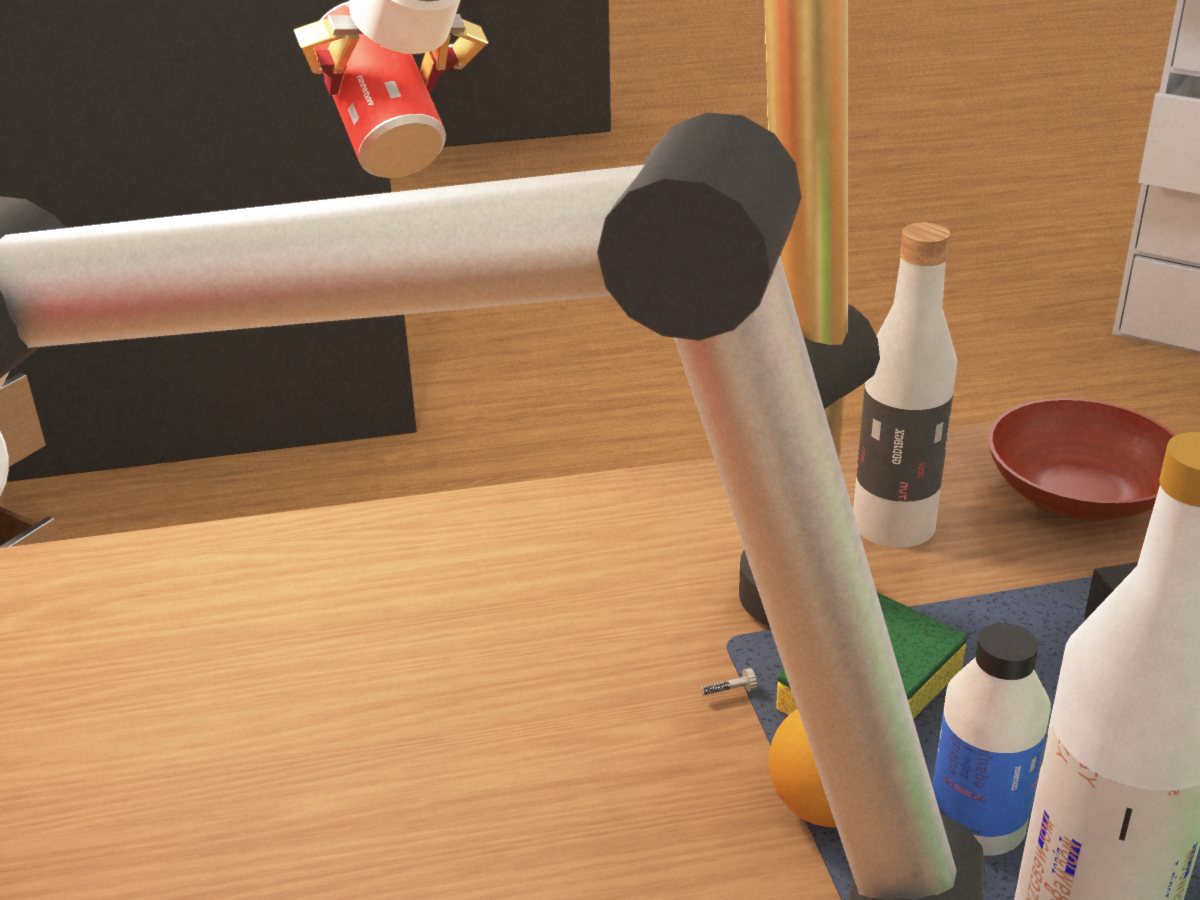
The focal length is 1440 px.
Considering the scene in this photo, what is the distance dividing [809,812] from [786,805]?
0.02 metres

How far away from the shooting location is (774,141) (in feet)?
1.58

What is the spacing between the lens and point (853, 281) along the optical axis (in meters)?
2.83

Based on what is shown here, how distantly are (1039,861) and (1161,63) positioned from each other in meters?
3.69

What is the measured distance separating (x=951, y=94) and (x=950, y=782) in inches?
127.44

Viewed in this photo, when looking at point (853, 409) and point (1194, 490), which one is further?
point (853, 409)

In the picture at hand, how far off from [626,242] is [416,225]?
7.4 centimetres

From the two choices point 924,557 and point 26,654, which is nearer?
point 26,654

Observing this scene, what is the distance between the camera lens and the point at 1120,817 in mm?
639

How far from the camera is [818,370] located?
2.753 ft

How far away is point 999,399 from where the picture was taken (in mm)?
2445

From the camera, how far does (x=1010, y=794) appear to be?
764 millimetres

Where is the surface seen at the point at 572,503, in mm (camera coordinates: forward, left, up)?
(1082, 21, -40)

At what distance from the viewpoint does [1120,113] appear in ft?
11.78

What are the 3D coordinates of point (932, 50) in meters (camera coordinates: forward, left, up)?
(4.042, -0.934, 1.122)

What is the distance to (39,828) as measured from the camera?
821 mm

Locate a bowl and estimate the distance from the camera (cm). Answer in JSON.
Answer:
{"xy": [1081, 456], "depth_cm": 111.2}
